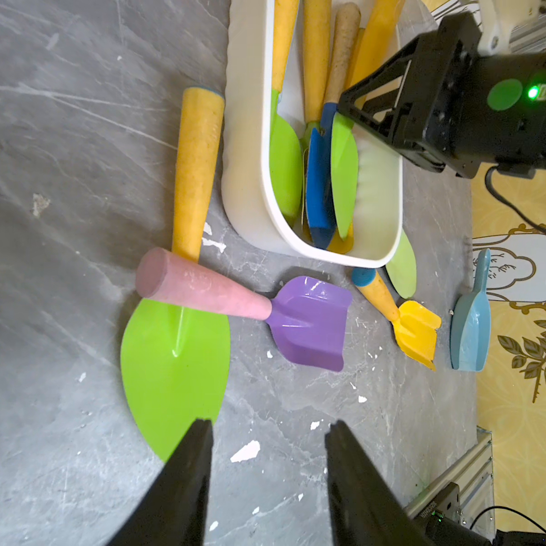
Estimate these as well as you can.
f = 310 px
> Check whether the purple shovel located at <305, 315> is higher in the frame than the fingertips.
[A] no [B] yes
B
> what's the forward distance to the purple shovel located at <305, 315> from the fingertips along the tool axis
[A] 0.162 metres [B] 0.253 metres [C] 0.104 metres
A
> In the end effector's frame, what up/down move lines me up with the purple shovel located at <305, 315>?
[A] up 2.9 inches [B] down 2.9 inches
B
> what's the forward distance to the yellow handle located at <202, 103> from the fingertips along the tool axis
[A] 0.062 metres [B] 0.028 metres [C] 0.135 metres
C
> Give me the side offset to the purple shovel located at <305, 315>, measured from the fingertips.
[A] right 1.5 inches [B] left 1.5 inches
A
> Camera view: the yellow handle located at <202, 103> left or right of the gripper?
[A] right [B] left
B
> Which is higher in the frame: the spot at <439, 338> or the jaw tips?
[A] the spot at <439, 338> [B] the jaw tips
A
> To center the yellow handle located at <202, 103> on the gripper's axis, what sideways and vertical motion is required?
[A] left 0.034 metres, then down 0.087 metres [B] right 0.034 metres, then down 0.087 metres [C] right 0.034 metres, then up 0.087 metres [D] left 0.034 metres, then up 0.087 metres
D
